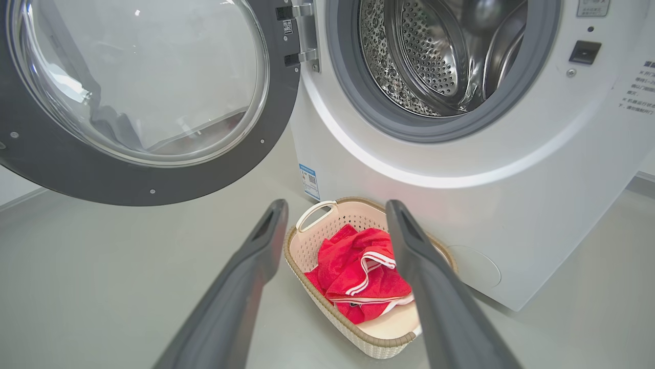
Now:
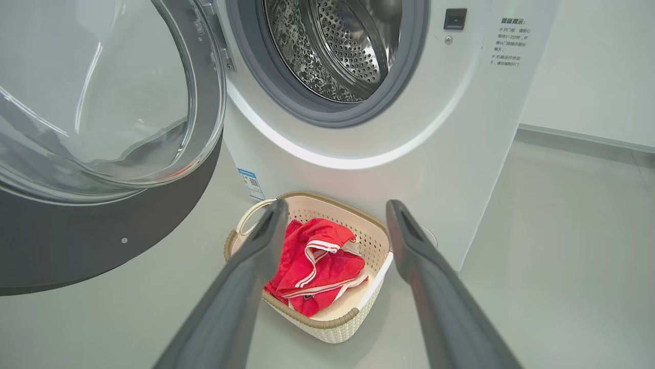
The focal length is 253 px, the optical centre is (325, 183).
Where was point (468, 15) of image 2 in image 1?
[601, 50]
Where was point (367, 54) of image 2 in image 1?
[447, 65]
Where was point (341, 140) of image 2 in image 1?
[416, 155]
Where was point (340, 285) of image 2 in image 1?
[388, 300]
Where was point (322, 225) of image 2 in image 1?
[380, 237]
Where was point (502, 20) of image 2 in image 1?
[646, 63]
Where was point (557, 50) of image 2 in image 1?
out of view
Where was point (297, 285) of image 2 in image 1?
[347, 292]
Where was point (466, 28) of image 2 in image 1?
[596, 64]
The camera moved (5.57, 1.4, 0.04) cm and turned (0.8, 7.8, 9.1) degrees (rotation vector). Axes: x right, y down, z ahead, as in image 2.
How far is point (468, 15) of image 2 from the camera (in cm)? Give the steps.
Same point in image 1: (601, 50)
Lens distortion: too large to triangulate
Estimated depth ≈ 24.2 cm
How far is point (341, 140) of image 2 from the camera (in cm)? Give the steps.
Same point in image 1: (416, 155)
Lens distortion: small
With the camera's turn undone = (416, 155) rotated by (-0.8, -7.8, -9.1) degrees = (374, 149)
Parallax in x = 374 - 341 = 33 px
Pixels from centre = 374 - 325 = 49 px
Depth = (focal length · move right - pixels from centre · move ahead) / parallax = (253 · 5.57 - 49 · 0.04) / 33 = (1409.21 - 1.96) / 33 = 1407.25 / 33 = 42.6 cm
